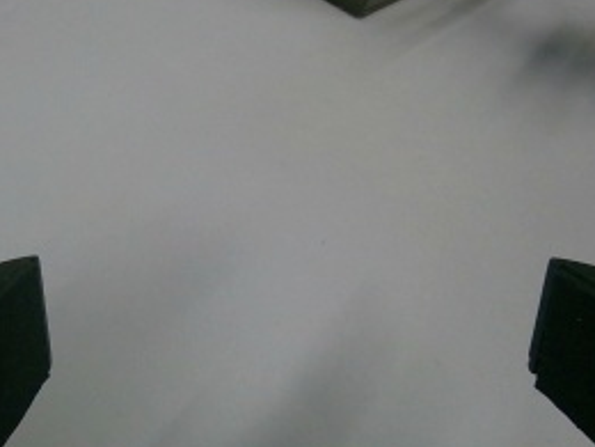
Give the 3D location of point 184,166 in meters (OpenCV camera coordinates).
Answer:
(-0.048, -0.024, 0.207)

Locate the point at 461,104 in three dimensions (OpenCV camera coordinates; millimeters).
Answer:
(93, -68, 300)

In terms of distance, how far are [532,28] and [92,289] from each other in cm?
38.5

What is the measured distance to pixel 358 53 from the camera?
1.010 feet

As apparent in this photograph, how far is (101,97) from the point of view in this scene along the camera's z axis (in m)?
0.221

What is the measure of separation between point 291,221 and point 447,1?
28.1cm

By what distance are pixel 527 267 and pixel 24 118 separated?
0.224 m

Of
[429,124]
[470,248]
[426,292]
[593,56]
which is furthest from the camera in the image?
[593,56]

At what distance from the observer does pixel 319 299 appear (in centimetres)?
18.2

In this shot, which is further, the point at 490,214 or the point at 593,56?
the point at 593,56

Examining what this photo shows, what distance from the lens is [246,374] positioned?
15.5cm

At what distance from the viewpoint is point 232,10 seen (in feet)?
0.998

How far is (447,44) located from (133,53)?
0.690 feet

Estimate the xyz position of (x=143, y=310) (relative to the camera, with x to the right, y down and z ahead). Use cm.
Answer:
(-5.1, 2.9, 15.9)

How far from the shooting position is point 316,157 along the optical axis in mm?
235

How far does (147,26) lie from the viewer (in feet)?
0.883

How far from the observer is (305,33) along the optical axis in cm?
30.9

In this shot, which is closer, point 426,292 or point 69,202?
point 69,202

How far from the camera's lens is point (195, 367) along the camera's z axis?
151mm

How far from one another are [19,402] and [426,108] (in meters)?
0.260

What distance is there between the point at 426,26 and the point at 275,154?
0.636 ft

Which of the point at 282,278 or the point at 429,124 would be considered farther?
the point at 429,124

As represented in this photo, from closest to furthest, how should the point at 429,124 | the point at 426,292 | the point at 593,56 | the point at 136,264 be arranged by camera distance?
the point at 136,264 < the point at 426,292 < the point at 429,124 < the point at 593,56
